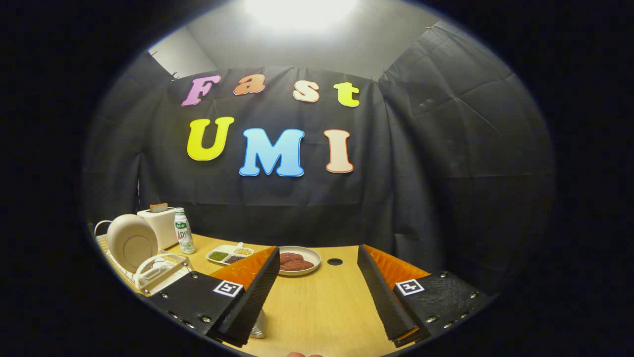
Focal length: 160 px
viewer distance to the shallow dish at (312, 257) (cm):
52
farthest of the worktop at (317, 302) and the point at (246, 137):
point at (246, 137)
spatial distance the worktop at (317, 302) to the shallow dish at (312, 257) (cm):
24
range to the point at (218, 282) (cm):
6
